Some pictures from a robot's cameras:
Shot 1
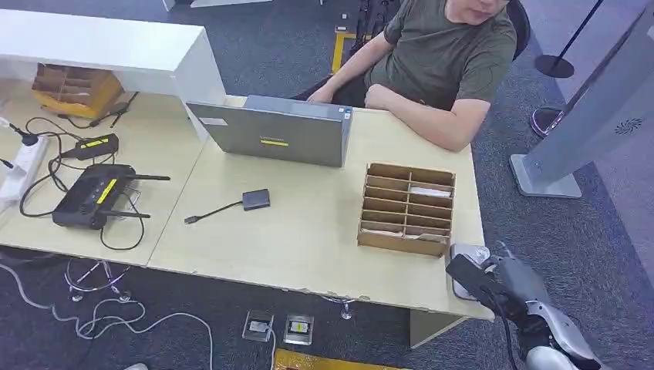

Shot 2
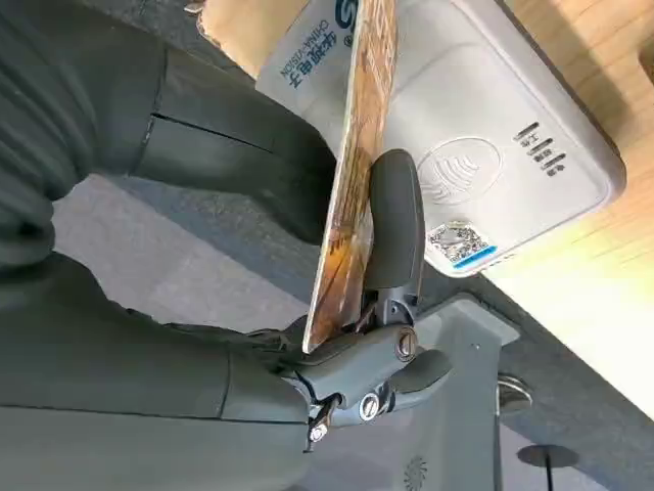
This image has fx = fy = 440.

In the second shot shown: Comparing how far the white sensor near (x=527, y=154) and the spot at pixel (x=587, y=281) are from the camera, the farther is the spot at pixel (x=587, y=281).
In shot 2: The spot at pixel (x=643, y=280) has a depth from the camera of eight inches.
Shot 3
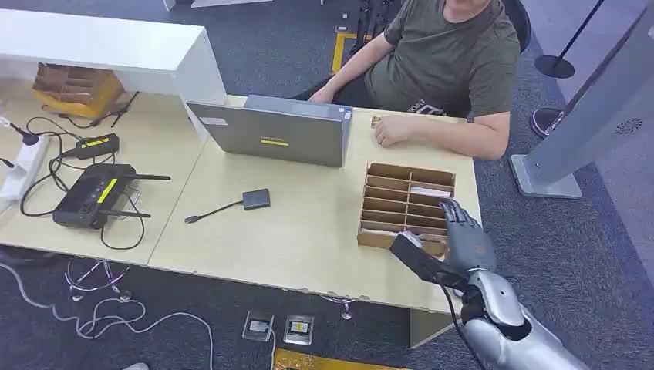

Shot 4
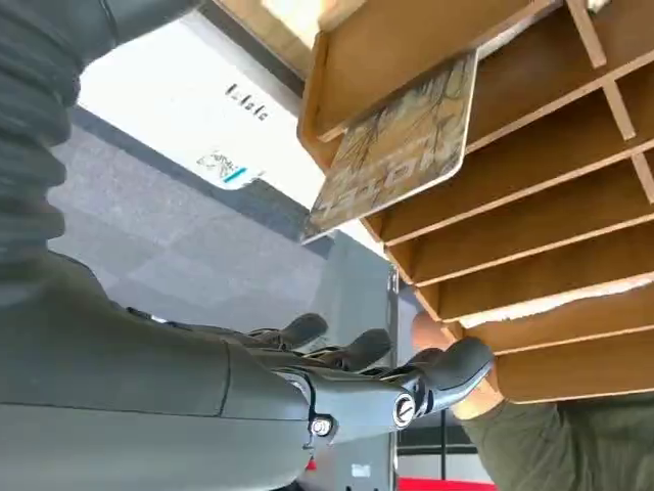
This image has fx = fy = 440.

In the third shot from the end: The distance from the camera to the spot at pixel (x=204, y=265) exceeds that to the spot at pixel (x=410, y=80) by fifty-two inches.
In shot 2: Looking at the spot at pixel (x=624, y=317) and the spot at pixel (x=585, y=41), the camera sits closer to the spot at pixel (x=585, y=41).
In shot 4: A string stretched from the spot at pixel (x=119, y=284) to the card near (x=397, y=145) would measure eighty-nine inches.
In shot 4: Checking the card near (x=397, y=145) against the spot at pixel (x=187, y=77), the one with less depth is the card near (x=397, y=145).
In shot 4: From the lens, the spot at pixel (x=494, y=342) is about eight inches away.
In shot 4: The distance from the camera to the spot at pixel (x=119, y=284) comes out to eighty-four inches.
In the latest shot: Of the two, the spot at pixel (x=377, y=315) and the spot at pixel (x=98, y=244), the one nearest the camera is the spot at pixel (x=377, y=315).
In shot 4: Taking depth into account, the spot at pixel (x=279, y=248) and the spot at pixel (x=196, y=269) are seventeen inches apart.
